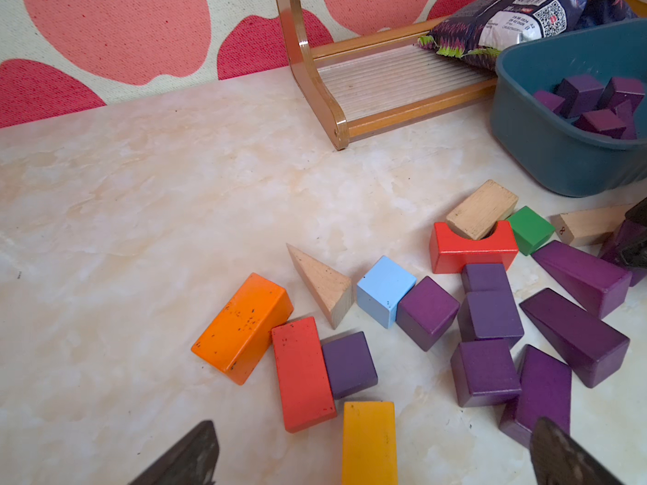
Which side would I find the teal storage bin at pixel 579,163 on relative to my fingers, left or right?
Right
Determine if the end effector, advanced 280 millimetres along its pointing direction, would still be short of the teal storage bin.
No
How far left/right must the TCP travel to sit in line with the purple brick at pixel 592,347? Give it in millimeters.
137 millimetres to the right
how far do I still have to push forward to be even with the purple brick at pixel 592,347
Give it in millimeters.
84 millimetres
